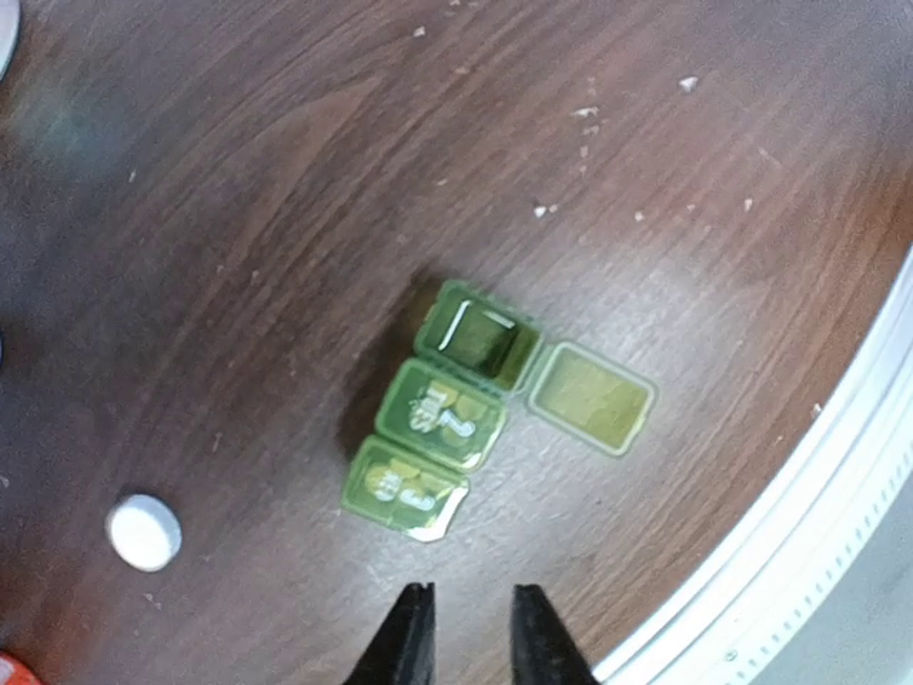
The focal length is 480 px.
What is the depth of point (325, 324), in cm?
17.3
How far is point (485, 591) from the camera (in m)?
0.196
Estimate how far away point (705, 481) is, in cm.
20.8
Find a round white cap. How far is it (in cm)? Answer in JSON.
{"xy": [144, 528], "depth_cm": 15.7}
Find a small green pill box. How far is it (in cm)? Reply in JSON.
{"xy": [397, 488], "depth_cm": 15.8}
